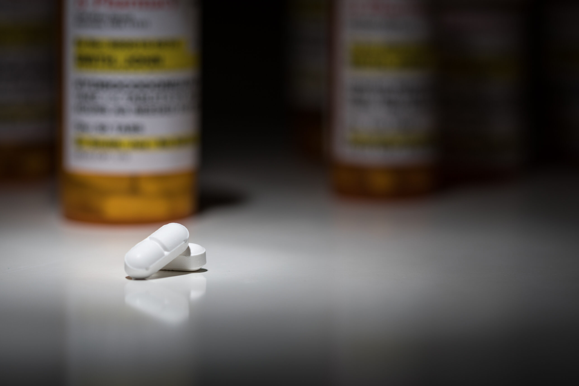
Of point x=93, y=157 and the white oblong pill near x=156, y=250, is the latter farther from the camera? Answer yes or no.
No.
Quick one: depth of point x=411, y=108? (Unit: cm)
Around 33.9 cm.
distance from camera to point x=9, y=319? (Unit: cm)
Around 24.7 cm.
